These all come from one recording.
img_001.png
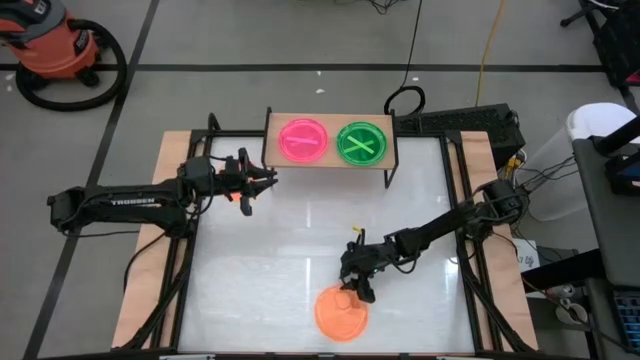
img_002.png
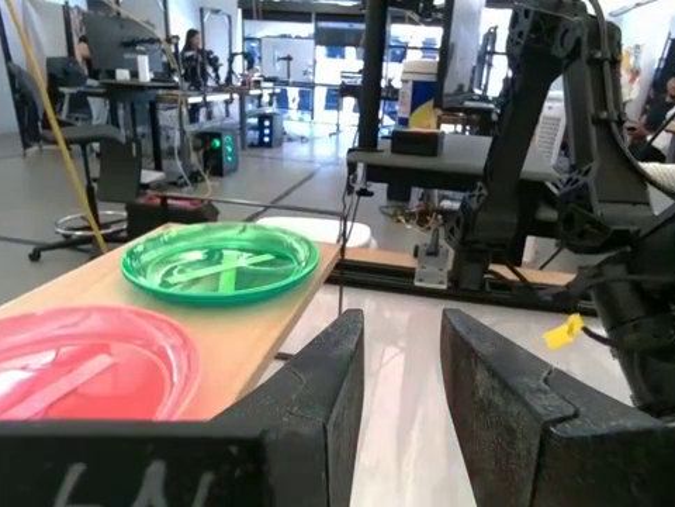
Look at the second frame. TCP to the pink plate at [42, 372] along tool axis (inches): 4.7
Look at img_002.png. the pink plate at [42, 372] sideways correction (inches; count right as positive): -7.5
